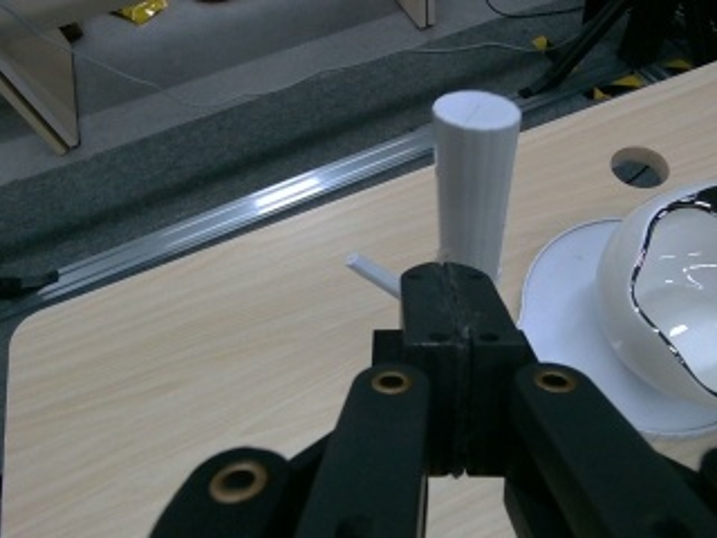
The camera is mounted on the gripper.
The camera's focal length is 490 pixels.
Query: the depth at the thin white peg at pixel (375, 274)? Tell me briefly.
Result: Depth: 0.21 m.
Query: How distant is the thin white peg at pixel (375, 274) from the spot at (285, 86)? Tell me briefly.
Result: Roughly 1.55 m in a straight line.
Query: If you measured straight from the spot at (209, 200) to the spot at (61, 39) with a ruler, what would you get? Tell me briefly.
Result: Close to 0.97 m.
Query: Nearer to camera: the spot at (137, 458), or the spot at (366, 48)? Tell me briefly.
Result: That would be the spot at (137, 458).
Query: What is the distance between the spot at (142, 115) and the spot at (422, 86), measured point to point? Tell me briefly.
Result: Estimated: 0.91 m.
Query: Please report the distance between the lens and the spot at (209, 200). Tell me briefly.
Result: Close to 1.40 m.
